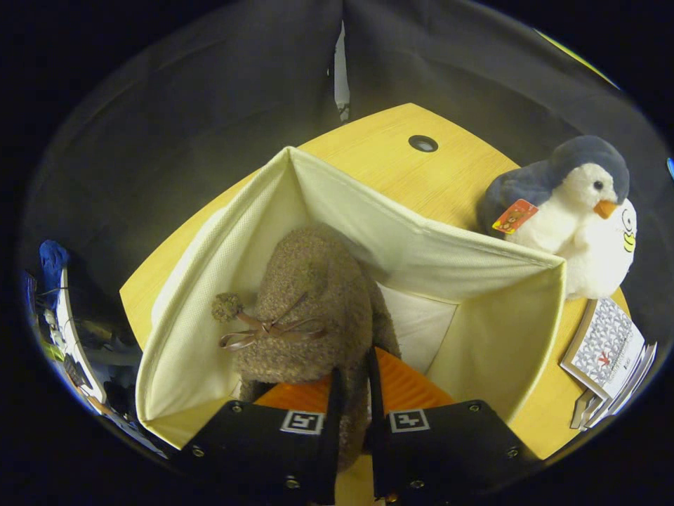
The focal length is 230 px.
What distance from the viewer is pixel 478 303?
17.1cm

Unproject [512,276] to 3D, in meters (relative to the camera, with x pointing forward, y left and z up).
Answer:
(0.114, -0.110, -0.016)

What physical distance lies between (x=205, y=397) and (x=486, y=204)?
1.248ft

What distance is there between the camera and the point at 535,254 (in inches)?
3.46

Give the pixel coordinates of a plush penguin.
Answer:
[575, 211]

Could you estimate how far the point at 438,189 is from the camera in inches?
12.52

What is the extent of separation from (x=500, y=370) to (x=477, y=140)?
0.508 metres

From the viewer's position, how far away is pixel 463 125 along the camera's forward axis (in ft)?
1.405

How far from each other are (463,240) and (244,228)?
117 millimetres

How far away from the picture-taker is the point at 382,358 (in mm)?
116

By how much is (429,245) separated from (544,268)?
0.245ft

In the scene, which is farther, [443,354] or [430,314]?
[430,314]

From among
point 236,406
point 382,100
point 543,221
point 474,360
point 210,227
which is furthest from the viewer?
point 382,100

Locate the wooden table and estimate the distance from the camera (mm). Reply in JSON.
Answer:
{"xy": [385, 151], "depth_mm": 363}

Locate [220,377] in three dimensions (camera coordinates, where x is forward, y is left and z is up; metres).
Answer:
(0.159, 0.108, -0.125)

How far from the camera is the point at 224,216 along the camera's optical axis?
107mm

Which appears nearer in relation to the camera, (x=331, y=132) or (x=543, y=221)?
(x=543, y=221)

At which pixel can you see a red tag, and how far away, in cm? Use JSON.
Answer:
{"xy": [514, 216], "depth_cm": 18.4}

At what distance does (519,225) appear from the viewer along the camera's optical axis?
19.4cm

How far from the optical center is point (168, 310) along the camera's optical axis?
0.093 meters
